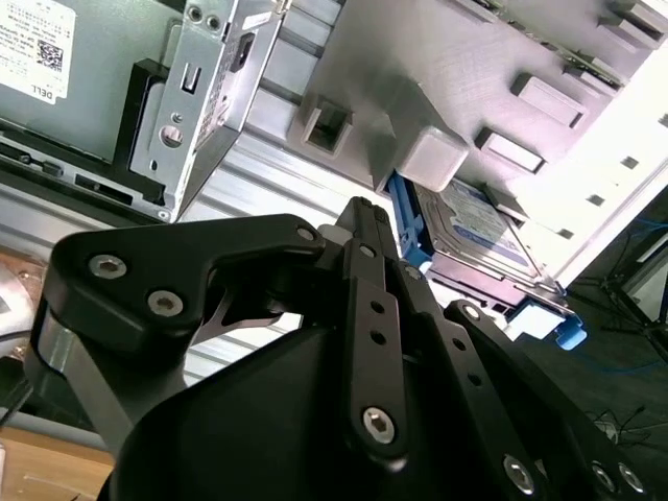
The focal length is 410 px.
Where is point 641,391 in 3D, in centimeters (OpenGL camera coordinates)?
(126.8, -59.1, -168.0)

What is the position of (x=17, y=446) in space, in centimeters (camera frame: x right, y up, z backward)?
(-61.0, -38.3, -79.0)

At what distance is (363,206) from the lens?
158 millimetres

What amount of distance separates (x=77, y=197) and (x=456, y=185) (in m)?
0.263

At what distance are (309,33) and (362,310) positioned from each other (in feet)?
0.907

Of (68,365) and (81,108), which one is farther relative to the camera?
(81,108)

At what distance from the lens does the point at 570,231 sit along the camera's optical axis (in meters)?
0.391

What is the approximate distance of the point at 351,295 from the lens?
0.095 m

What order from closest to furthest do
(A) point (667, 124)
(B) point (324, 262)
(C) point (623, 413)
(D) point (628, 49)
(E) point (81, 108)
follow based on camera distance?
(B) point (324, 262) → (E) point (81, 108) → (D) point (628, 49) → (A) point (667, 124) → (C) point (623, 413)

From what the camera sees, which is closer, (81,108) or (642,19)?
(81,108)

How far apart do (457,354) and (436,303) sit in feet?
0.092

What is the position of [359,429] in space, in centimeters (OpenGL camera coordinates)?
(0.4, -2.7, -6.2)

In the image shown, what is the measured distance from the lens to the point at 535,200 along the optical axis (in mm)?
374

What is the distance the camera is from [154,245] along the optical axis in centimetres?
8.5

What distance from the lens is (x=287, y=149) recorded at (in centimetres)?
35.4

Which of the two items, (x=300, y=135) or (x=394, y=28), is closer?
(x=394, y=28)

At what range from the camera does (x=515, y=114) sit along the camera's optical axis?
325mm

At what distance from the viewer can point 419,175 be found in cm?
21.0

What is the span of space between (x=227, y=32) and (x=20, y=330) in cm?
43.3

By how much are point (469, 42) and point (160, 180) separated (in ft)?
0.796

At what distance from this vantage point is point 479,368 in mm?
90

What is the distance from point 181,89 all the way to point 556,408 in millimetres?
165

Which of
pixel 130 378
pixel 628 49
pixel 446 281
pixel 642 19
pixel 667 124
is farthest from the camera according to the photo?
pixel 667 124
